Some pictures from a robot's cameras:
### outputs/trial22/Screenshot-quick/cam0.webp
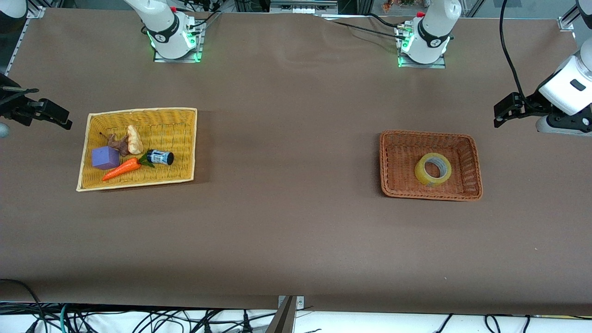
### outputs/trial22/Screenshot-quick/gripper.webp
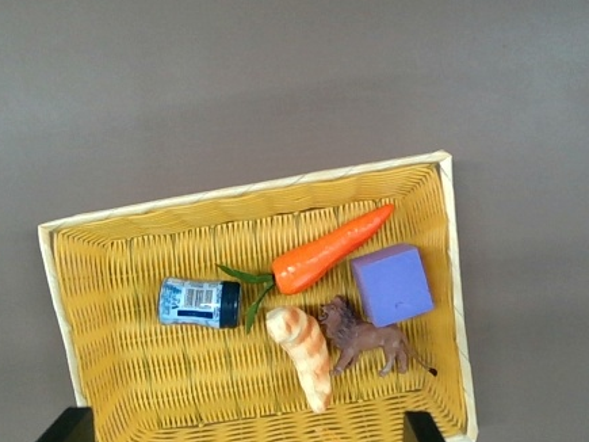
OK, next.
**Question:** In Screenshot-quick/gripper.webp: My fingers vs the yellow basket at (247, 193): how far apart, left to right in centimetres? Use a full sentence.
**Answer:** The left-right offset of the yellow basket at (247, 193) with respect to the end effector is 2.4 centimeters to the left.

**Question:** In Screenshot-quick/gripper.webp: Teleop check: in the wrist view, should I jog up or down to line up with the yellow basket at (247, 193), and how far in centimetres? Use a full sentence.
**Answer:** The gripper-frame vertical offset from the gripper line to the yellow basket at (247, 193) comes out to 5.8 centimeters up.

